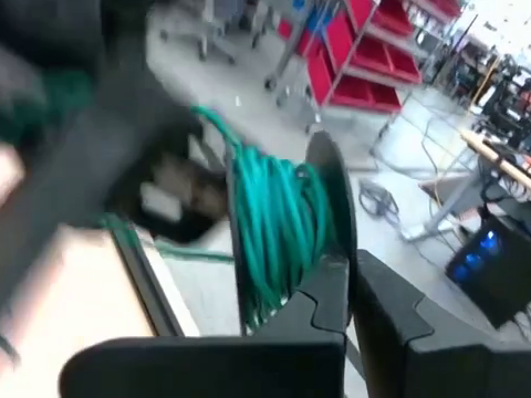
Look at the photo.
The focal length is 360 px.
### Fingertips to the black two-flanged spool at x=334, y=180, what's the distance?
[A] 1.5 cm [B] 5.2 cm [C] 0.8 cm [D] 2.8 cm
D

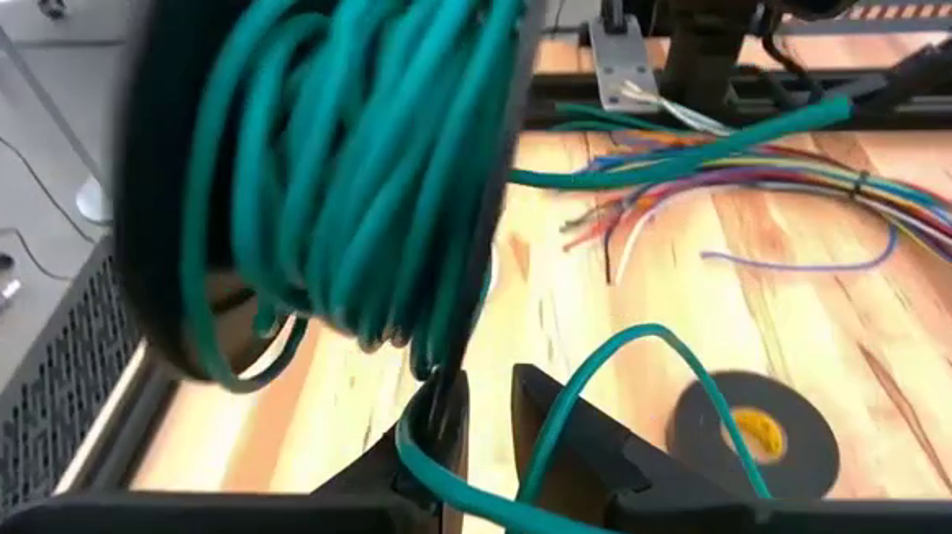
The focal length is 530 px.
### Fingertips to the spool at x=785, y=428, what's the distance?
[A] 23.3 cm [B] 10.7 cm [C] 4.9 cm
A

